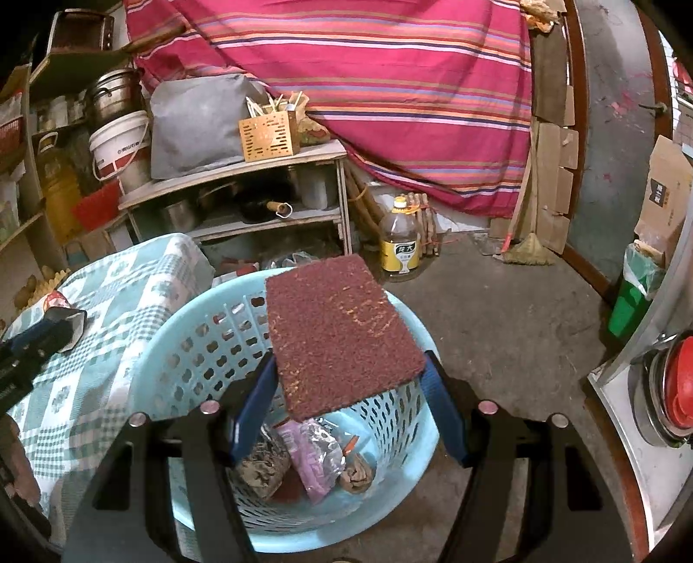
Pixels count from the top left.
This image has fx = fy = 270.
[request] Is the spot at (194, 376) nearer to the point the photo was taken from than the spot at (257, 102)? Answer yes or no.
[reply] Yes
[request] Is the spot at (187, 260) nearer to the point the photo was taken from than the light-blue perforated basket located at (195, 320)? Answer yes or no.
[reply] No
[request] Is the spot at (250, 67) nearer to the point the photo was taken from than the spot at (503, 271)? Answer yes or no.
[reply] Yes
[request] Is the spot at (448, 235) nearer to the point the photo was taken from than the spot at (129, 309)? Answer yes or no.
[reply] No
